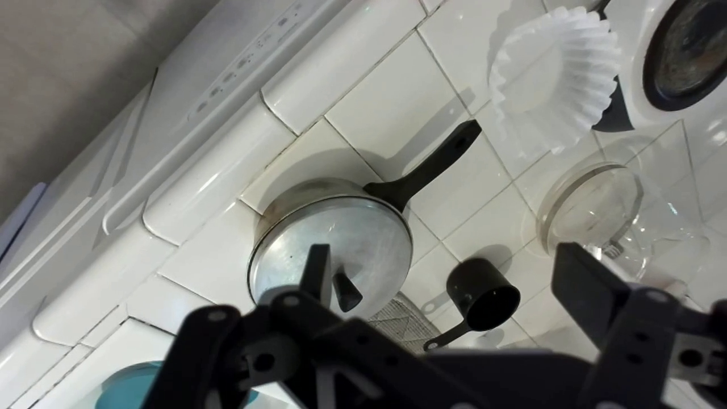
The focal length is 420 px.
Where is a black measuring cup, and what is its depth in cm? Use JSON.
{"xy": [483, 295], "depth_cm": 53.1}
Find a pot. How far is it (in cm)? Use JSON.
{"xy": [300, 198], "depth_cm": 36.9}
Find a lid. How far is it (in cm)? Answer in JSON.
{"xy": [364, 238], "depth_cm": 37.2}
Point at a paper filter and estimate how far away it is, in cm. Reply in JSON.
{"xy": [556, 74], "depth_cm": 43.3}
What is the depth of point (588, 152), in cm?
51.3
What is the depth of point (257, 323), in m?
0.113
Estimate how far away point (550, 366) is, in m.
0.092
